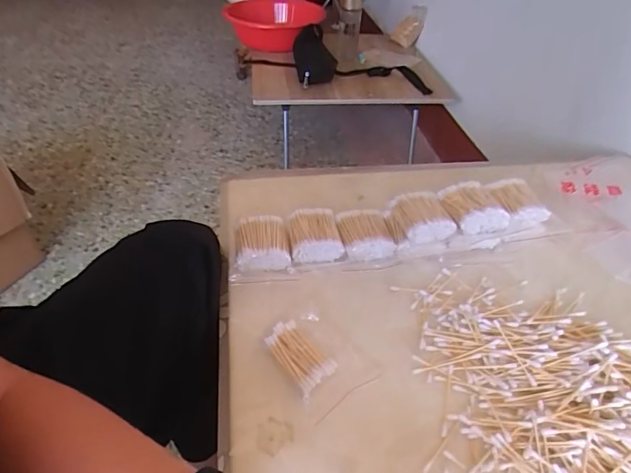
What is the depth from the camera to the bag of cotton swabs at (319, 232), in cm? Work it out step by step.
Edge pixels: (289, 236), (339, 236)
Actual size parallel to the image plane: about 6.2 cm
Size in pixels = 339 - 289 = 50 px
Focal length: about 440 px
Depth = focal length * actual size / size in pixels = 440 * 6.2 / 50 = 54.6 cm
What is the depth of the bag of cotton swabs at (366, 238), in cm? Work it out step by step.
Edge pixels: (336, 215), (393, 255)
Actual size parallel to the image plane: about 8.5 cm
Size in pixels = sqrt((393 - 336)^2 + (255 - 215)^2) = 70 px
Depth = focal length * actual size / size in pixels = 440 * 8.5 / 70 = 53.4 cm
